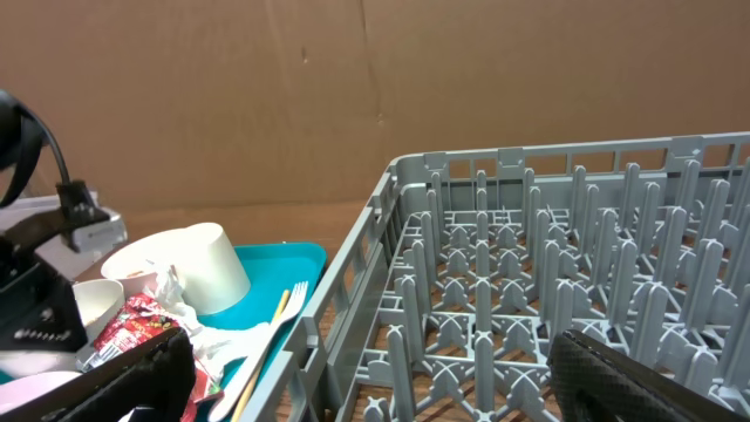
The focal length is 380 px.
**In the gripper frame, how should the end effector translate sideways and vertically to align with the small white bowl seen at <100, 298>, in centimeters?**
29.9 centimeters left, then 18.9 centimeters down

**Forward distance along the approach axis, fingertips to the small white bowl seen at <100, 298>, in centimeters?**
26.1 centimeters

